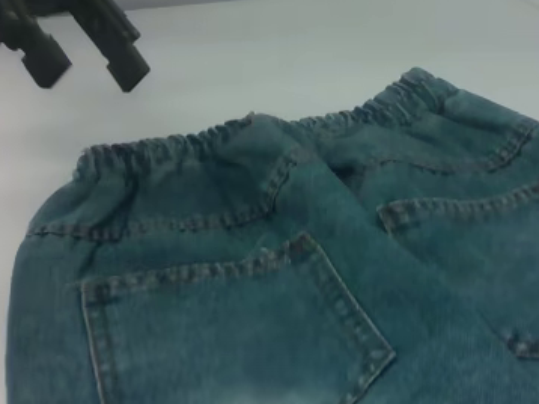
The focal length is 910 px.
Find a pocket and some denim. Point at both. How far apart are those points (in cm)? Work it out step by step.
Pocket: at (229, 365), depth ≈ 37.8 cm
Denim: at (407, 320), depth ≈ 38.5 cm
Gap in the image plane ≈ 7.6 cm
Depth gap = 38.5 − 37.8 = 0.7 cm
Total distance = √(gap in the image plane² + depth gap²) = √(7.6² + 0.7²) = 7.6 cm
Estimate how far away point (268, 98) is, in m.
0.629
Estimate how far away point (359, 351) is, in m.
0.377
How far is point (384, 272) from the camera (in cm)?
41.5
